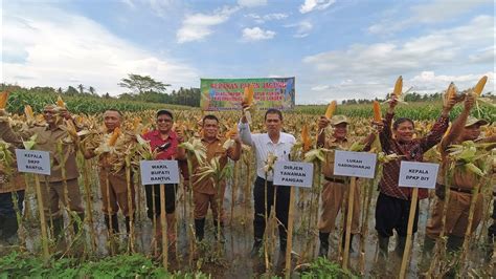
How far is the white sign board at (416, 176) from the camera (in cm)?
284.8
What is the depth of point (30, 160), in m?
3.275
